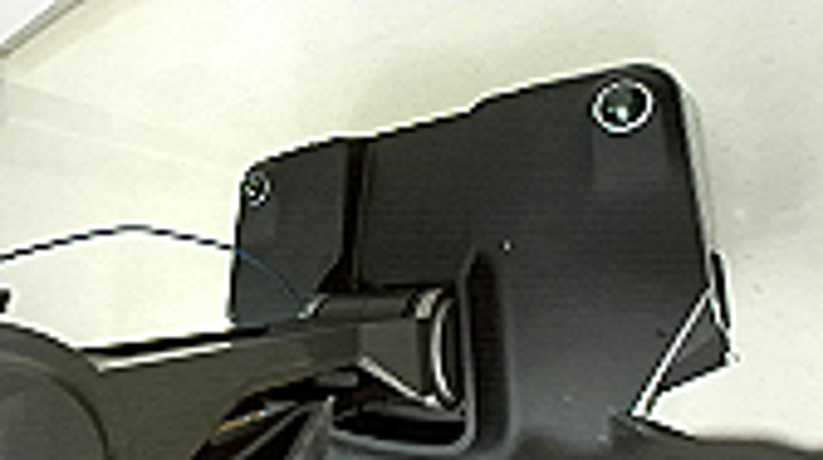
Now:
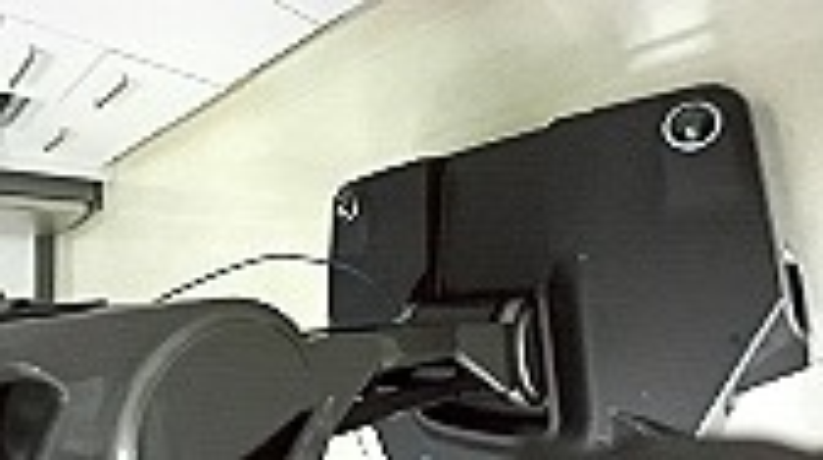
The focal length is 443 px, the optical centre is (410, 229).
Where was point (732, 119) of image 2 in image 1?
[662, 100]
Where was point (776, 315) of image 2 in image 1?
[702, 306]
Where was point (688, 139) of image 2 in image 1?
[619, 120]
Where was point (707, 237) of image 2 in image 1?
[635, 224]
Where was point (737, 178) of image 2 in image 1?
[666, 162]
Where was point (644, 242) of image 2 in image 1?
[571, 229]
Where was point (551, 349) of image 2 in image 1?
[469, 347]
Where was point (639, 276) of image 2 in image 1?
[565, 266]
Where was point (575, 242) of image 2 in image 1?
[499, 229]
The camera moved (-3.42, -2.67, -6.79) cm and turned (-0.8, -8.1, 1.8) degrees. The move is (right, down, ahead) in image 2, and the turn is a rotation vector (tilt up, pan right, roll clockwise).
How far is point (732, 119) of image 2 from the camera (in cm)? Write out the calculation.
Match in image 1: (662, 100)
Lens distortion: small
Corrected for the turn = (662, 100) rotated by (0.8, 8.1, -1.8) degrees = (749, 70)
Shift in y = 70 - 119 = -49 px
Pixels from centre = 70 - 229 = -159 px
Depth = (focal length · move down - pixels from centre · move ahead) / shift = (443 · (-2.67) - (-159) · (-6.79)) / (-49) = (-1182.81 - 1079.61) / (-49) = -2262.42 / (-49) = 46.2 cm
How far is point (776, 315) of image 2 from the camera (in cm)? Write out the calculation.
Match in image 1: (702, 306)
Lens distortion: small
Corrected for the turn = (702, 306) rotated by (0.8, 8.1, -1.8) degrees = (803, 297)
Shift in x = 803 - 776 = 27 px
Pixels from centre = 803 - 410 = 393 px
Depth = (focal length · move right - pixels from centre · move ahead) / shift = (443 · (-3.42) - 393 · (-6.79)) / 27 = (-1515.06 - (-2668.47)) / 27 = 1153.41 / 27 = 42.7 cm
